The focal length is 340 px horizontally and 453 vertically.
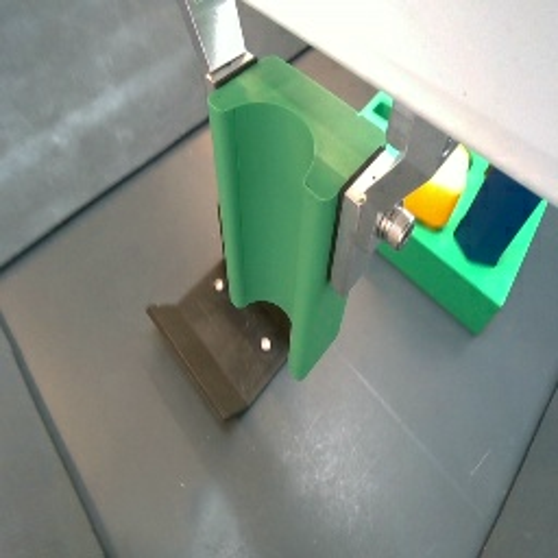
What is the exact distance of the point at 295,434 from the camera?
0.33 m

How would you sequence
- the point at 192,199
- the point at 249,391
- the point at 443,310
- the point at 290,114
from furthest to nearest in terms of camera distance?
the point at 192,199 → the point at 443,310 → the point at 249,391 → the point at 290,114

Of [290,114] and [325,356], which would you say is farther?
[325,356]

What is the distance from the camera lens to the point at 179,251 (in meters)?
0.41

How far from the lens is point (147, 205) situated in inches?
17.49

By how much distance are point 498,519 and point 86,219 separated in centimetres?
50.7

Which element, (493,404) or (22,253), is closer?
(493,404)

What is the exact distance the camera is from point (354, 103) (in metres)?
0.54

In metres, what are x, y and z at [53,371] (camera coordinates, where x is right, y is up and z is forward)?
(-0.228, -0.072, 0.350)

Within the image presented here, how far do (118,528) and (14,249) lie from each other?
27.9 centimetres

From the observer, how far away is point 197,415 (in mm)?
334

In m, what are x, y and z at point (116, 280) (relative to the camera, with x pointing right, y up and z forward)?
(-0.183, -0.001, 0.397)

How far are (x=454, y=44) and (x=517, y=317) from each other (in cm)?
41.3

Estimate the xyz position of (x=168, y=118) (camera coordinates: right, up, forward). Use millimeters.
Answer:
(-148, 171, 483)

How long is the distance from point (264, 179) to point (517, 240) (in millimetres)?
350

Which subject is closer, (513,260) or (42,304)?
(513,260)

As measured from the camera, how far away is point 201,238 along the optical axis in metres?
0.42

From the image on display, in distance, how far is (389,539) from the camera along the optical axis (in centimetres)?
29.3

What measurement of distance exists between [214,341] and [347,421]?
0.487 feet

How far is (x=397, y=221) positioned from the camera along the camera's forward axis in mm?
104

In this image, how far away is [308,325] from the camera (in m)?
0.14

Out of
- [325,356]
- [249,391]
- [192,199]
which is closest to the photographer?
[249,391]

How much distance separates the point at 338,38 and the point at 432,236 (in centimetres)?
32.8
